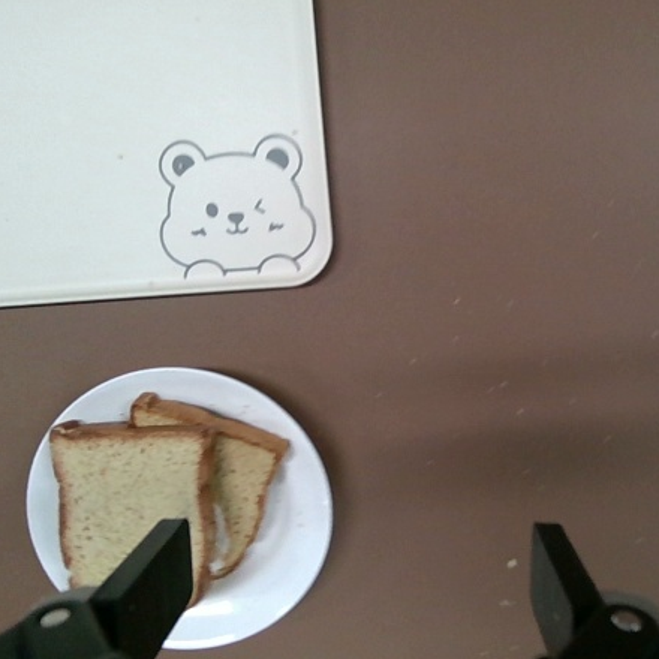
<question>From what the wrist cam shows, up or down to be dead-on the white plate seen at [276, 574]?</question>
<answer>down</answer>
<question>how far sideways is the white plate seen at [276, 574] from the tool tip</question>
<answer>left 8.8 centimeters</answer>
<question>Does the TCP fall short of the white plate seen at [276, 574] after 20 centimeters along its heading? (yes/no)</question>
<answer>yes</answer>
